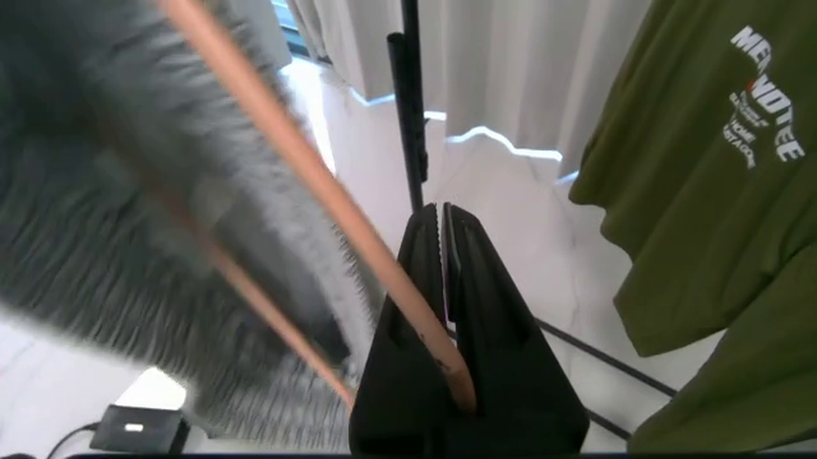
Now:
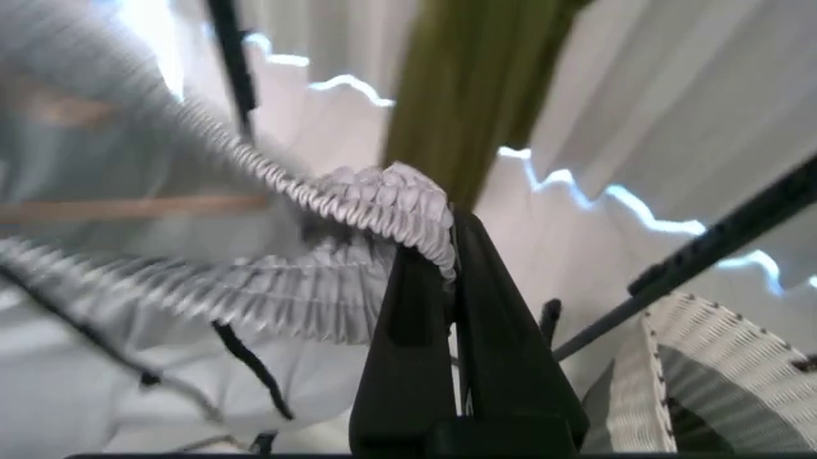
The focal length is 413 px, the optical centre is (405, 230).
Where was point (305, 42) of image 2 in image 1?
[445, 100]
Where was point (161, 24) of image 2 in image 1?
[315, 93]
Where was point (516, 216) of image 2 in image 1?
hidden
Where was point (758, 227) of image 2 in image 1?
out of view
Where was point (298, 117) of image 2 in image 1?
[438, 170]
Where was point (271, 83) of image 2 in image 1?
hidden
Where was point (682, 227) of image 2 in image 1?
out of view
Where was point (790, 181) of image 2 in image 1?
out of view
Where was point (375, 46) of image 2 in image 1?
[515, 98]
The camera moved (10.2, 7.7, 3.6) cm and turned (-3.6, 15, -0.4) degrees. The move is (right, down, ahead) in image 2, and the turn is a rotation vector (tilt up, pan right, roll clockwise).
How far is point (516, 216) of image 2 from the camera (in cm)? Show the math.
Same point in image 1: hidden, so can't triangulate
Depth by eye: about 126.6 cm
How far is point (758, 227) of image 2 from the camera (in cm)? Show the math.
Same point in image 1: out of view, so can't triangulate
Depth by eye: about 43.5 cm
